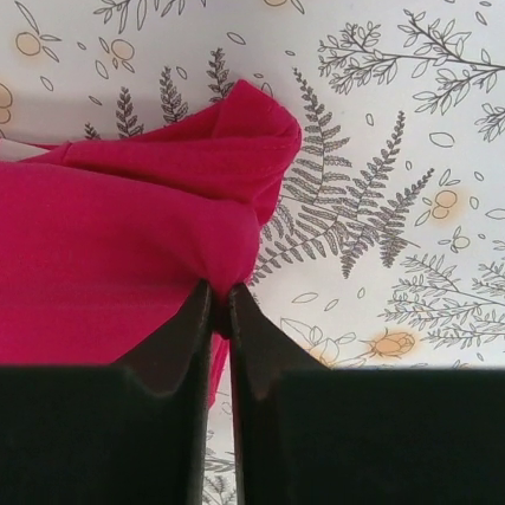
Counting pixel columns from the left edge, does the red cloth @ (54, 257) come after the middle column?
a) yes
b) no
b
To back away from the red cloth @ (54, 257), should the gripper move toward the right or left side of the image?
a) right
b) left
a
